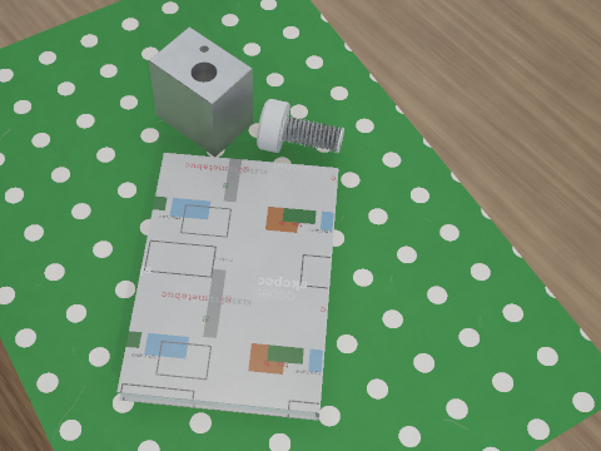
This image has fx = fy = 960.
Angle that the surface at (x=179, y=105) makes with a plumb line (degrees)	0
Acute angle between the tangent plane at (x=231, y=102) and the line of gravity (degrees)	0
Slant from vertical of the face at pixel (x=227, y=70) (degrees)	90
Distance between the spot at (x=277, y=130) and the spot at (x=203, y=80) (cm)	6.7
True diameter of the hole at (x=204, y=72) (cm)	1.9
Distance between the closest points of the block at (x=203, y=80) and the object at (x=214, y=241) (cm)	1.0
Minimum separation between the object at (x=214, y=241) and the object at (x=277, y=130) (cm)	1.0
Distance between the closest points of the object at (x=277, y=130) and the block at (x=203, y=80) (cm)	1.1
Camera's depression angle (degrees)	58
